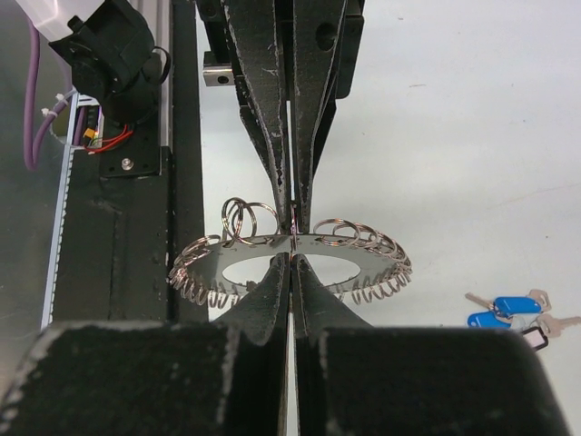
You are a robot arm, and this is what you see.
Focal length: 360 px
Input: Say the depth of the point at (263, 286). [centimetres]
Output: 10.4 centimeters
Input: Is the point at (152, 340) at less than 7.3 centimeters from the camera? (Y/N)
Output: Y
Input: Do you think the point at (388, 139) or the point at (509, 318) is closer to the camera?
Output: the point at (509, 318)
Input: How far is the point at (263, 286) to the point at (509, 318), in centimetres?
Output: 37.8 centimeters
